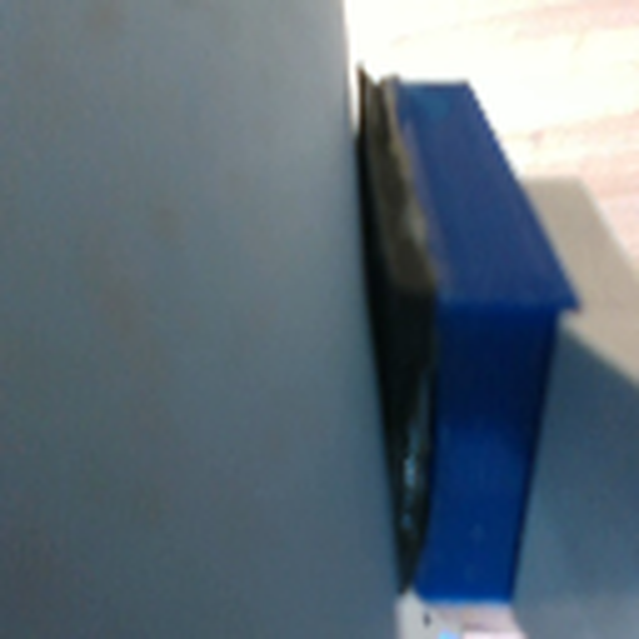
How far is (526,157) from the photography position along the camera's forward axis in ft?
1.07

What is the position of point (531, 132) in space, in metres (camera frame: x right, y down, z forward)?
(0.108, -0.071, 0.318)

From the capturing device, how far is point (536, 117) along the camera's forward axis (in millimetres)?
314

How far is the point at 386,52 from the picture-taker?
298mm

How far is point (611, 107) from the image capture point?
1.021 feet

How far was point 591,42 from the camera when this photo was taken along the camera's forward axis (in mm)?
295

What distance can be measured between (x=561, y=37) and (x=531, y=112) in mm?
30

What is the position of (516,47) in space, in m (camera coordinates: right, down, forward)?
(0.094, -0.097, 0.296)

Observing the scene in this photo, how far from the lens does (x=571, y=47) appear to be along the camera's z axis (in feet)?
0.97

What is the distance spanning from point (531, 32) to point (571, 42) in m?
0.02

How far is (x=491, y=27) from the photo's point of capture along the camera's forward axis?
0.29 m

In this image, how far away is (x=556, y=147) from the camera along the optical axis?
322mm

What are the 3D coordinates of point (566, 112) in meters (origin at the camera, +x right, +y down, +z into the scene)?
(0.124, -0.077, 0.313)

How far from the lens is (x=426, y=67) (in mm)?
301

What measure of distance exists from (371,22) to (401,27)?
0.047 feet
